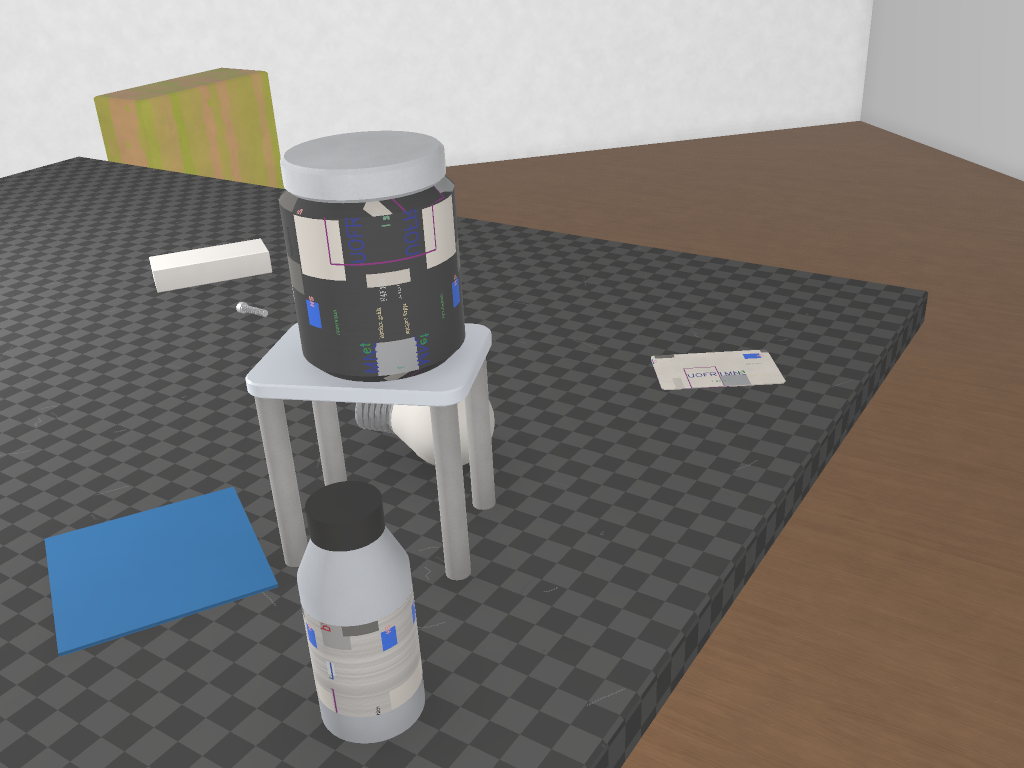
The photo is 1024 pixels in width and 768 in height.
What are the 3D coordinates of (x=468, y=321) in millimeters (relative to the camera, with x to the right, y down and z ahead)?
(-35, -51, 813)

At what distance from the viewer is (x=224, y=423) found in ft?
2.225

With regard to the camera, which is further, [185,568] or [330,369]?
[185,568]

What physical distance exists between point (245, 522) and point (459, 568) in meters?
0.137

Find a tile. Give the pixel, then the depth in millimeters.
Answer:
(153, 569), 532 millimeters

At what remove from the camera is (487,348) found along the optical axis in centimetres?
51.6

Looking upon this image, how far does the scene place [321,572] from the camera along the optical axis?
0.389 meters

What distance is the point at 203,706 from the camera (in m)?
0.444

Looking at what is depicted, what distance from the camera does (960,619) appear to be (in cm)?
151.6

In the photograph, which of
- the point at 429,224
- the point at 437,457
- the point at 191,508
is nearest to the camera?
the point at 429,224

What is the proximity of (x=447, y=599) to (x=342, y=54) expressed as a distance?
11.673ft

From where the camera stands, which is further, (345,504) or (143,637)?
(143,637)

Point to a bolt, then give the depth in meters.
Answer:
(250, 309), 0.842 meters

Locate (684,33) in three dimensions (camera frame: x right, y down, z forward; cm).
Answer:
(69.3, -140.8, 402.6)

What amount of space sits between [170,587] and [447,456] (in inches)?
6.52

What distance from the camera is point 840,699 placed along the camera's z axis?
1.384 m

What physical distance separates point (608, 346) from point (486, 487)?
0.229m

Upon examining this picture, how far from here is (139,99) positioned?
1967mm

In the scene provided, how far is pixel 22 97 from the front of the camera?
11.626 ft
